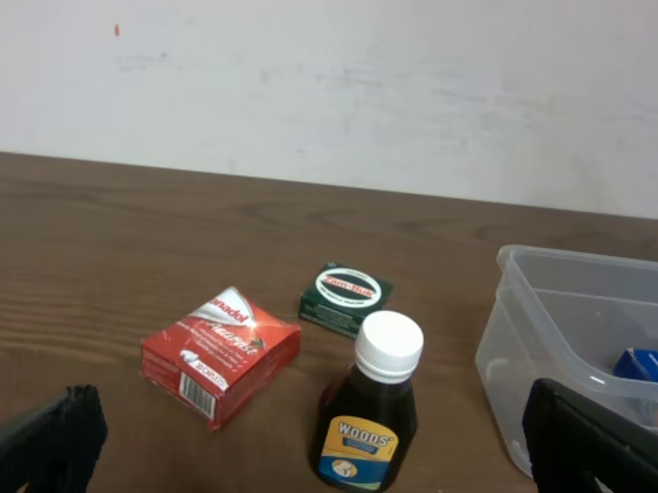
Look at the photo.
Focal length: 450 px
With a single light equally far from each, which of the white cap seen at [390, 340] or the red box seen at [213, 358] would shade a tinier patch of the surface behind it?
The white cap.
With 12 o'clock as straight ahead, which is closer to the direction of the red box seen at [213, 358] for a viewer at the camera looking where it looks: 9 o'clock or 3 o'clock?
9 o'clock.
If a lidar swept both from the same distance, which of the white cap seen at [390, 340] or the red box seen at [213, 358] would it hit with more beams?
The red box.
